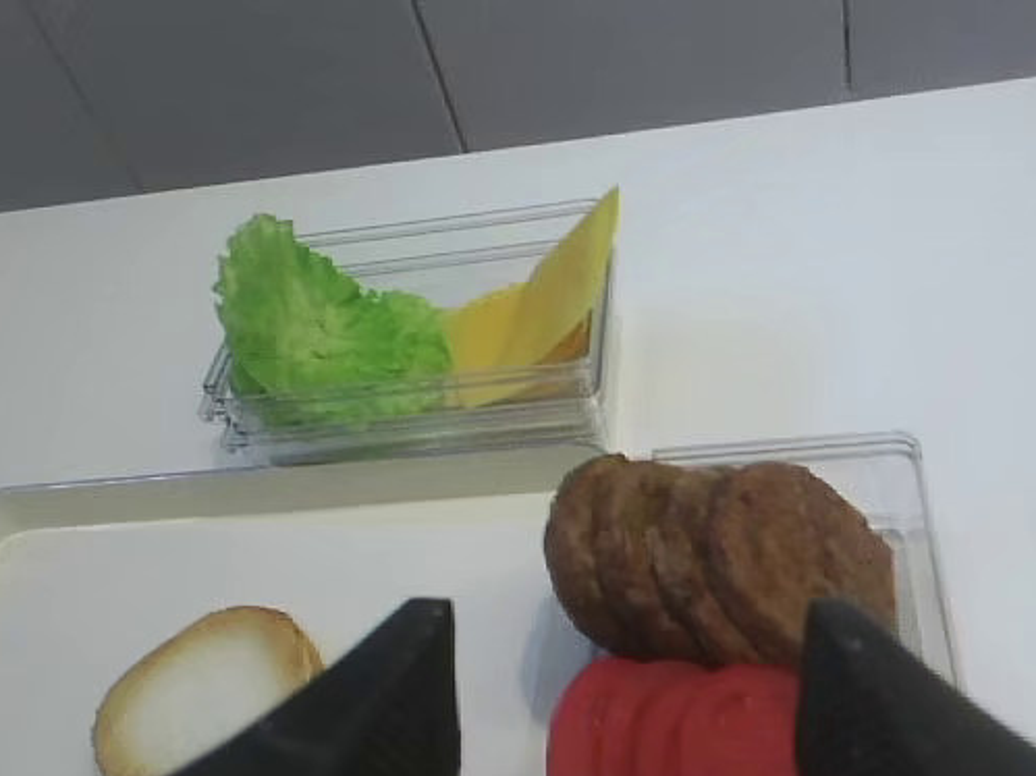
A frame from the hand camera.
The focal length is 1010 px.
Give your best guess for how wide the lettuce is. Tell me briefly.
Side to side, the width of the lettuce is about 11.7 centimeters.
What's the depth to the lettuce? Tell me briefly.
Seen from the camera, the lettuce lies at a depth of 53.8 centimeters.
